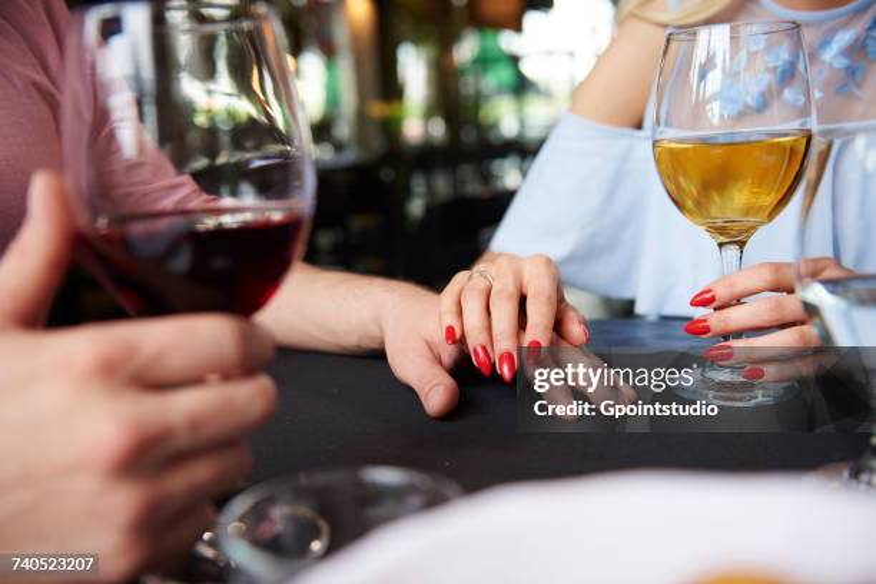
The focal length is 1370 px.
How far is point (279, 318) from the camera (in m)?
0.89
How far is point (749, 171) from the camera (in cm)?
74.8
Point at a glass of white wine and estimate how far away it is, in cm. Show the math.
Position in the image: (733, 136)
Opposite edges: (730, 400), (736, 25)
Apparent size = sqrt((736 - 730)^2 + (400 - 25)^2) = 375 px
Real size ≈ 20.5 cm
Distance from the camera = focal length * real size / apparent size = 1370 * 20.5 / 375 = 74.9 cm
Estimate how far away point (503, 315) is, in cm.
76.0
